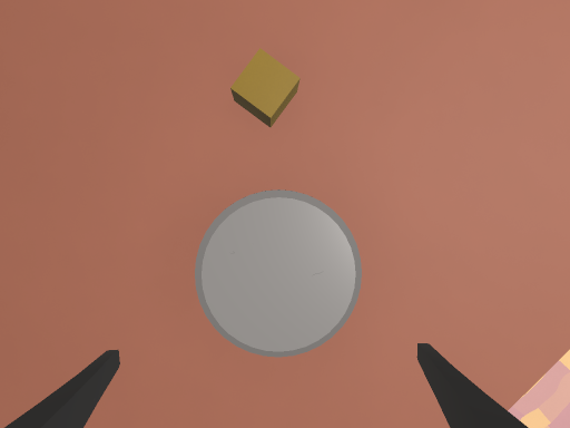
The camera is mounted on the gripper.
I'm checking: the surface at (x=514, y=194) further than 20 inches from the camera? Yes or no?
No
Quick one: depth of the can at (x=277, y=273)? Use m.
The camera is 0.215 metres from the can at (x=277, y=273).
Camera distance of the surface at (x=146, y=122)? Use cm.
Looks like 24.8 centimetres.
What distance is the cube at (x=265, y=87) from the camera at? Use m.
Maybe 0.224 metres.
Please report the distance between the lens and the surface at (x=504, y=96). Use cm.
Around 25.6 centimetres.
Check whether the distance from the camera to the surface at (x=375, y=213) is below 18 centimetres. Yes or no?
No
